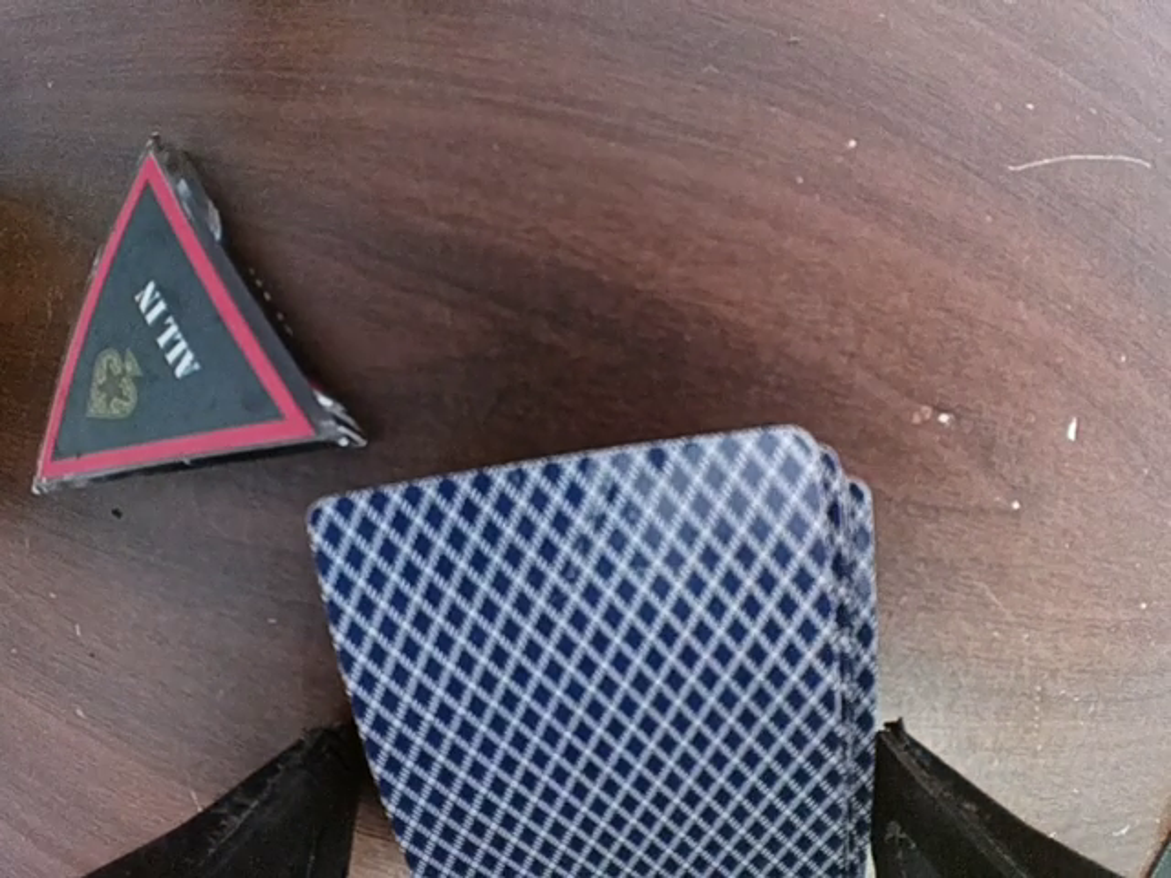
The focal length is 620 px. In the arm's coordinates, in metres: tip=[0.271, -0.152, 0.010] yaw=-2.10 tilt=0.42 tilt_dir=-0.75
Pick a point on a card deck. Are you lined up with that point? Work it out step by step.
Card deck: at (604, 642)
Going straight down, the gripper lands at: (608, 771)
Error right in the image ≈ -0.002 m
Error up in the image ≈ 0.031 m
Image right, in the arm's axes = (cos(yaw), sin(yaw)) = (cos(-2.10), sin(-2.10)) = (-0.505, -0.863)
Image up, in the arm's axes = (-sin(yaw), cos(yaw)) = (0.863, -0.505)
Move = error right × image right + error up × image up = -0.002 × (-0.505, -0.863) + 0.031 × (0.863, -0.505) = (0.028, -0.014) m
Target = tip + move = (0.271, -0.152) + (0.028, -0.014) = (0.299, -0.166) m
Length of the move = √(0.028² + (-0.014)²) = 0.031 m
Lined up (within 0.02 m)? 0.031 ≥ 0.02, so no
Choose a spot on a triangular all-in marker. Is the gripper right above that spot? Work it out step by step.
Triangular all-in marker: at (165, 337)
Going straight down, the gripper lands at: (608, 771)
Error right in the image ≈ -0.071 m
Error up in the image ≈ 0.072 m
Image right, in the arm's axes = (cos(yaw), sin(yaw)) = (cos(-2.10), sin(-2.10)) = (-0.505, -0.863)
Image up, in the arm's axes = (-sin(yaw), cos(yaw)) = (0.863, -0.505)
Move = error right × image right + error up × image up = -0.071 × (-0.505, -0.863) + 0.072 × (0.863, -0.505) = (0.098, 0.025) m
Target = tip + move = (0.271, -0.152) + (0.098, 0.025) = (0.369, -0.127) m
Length of the move = √(0.098² + 0.025²) = 0.101 m
Lined up (within 0.02 m)? 0.101 ≥ 0.02, so no
